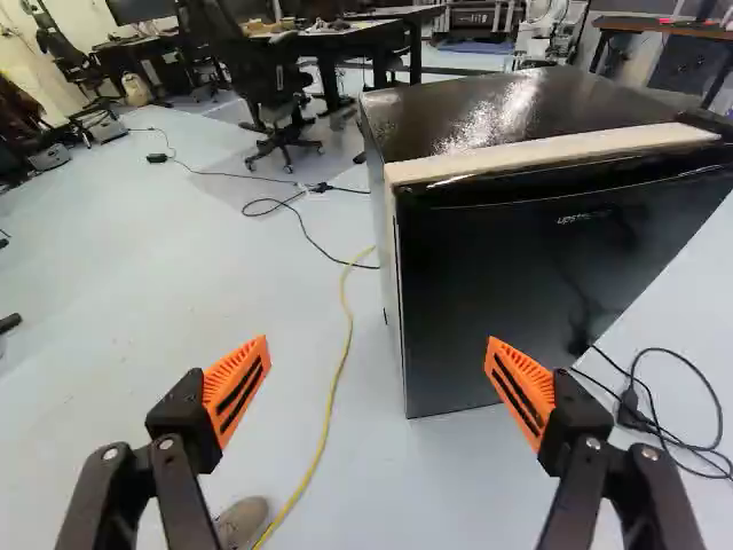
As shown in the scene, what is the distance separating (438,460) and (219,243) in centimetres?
157.2

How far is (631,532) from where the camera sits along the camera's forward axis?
9.0 cm

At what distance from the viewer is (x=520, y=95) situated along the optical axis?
46.6cm

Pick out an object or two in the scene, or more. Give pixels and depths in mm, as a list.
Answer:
- fridge (504,96): 470 mm

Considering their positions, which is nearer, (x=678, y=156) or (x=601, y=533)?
(x=678, y=156)

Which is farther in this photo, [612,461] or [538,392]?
[538,392]

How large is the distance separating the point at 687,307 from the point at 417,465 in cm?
125.7

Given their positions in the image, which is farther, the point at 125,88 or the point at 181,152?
the point at 125,88

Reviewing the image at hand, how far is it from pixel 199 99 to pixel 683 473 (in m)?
5.815

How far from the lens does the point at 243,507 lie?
2.378 ft

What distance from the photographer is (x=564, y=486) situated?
0.090 meters

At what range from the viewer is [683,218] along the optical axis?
0.375 metres

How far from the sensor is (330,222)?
164.3 centimetres

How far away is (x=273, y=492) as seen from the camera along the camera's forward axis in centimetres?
78.8

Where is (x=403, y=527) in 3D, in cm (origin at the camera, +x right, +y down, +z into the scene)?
(6.5, 63.3, 71.4)

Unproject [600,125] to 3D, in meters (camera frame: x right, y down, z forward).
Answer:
(0.304, -0.223, 0.367)

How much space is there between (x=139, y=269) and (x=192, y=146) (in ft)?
6.241

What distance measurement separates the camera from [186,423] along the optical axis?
0.109m
